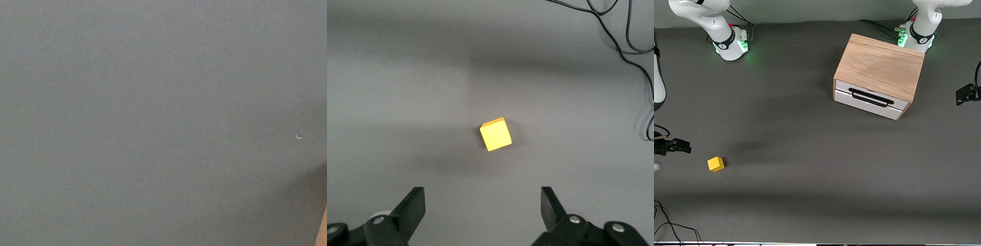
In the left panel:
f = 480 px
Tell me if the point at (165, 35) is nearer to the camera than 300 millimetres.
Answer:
nope
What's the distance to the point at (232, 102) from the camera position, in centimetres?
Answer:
55.1 centimetres
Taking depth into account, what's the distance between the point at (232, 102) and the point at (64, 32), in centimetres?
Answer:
20.5 centimetres
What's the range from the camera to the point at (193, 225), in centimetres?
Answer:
59.9 centimetres
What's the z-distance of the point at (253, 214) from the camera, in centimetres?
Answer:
58.1 centimetres
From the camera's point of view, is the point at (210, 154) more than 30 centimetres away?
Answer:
yep
